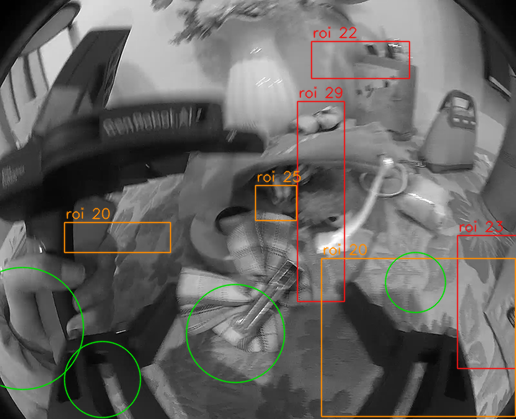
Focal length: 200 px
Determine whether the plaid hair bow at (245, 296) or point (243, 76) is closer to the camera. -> plaid hair bow at (245, 296)
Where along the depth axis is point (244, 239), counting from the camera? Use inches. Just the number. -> 4.2
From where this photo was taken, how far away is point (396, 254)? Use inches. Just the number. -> 4.7
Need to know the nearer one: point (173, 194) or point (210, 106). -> point (210, 106)
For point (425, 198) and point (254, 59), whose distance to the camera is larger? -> point (254, 59)
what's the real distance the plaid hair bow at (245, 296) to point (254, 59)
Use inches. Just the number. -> 9.0
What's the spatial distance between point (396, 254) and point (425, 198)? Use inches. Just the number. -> 2.0
